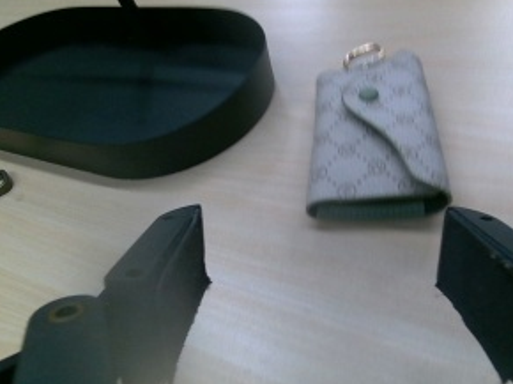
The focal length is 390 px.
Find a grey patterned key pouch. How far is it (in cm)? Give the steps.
Position in the image: (377, 176)
Opposite edges: (315, 132), (436, 132)
Span in pixels = 436 − 315 = 121 px
True span ≈ 5.9 cm
Depth = focal length × true span / span in pixels = 390 × 5.9 / 121 = 19.0 cm
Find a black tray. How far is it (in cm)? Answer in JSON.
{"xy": [115, 92], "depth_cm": 29.6}
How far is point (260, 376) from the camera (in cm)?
15.0
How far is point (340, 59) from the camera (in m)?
0.271
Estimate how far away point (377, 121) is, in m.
0.185
